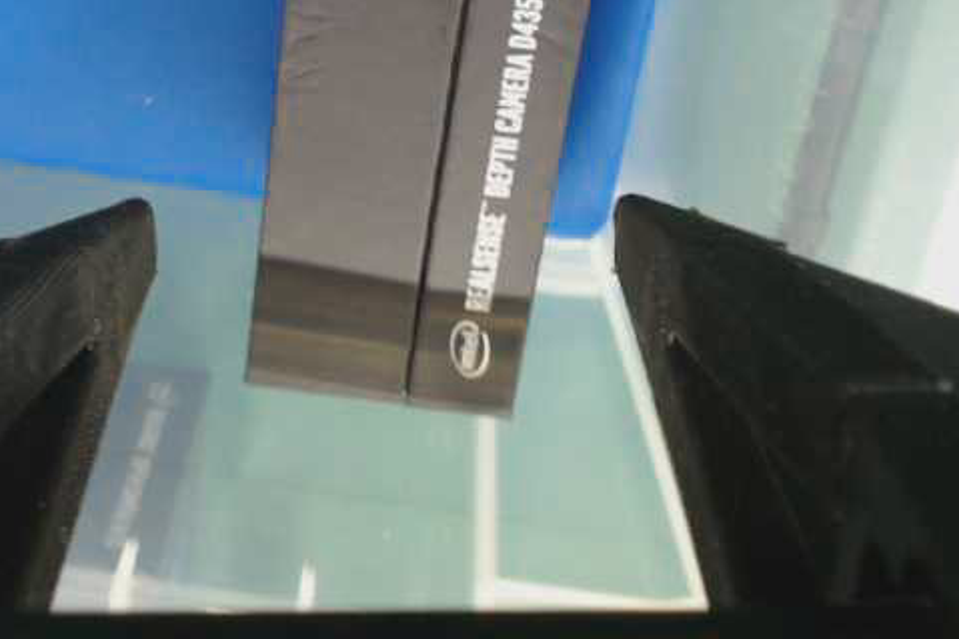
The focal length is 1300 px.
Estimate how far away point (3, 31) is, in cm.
31.6
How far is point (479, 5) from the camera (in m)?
0.22
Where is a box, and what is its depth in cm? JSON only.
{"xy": [439, 39], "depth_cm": 22.3}
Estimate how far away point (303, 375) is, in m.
0.25
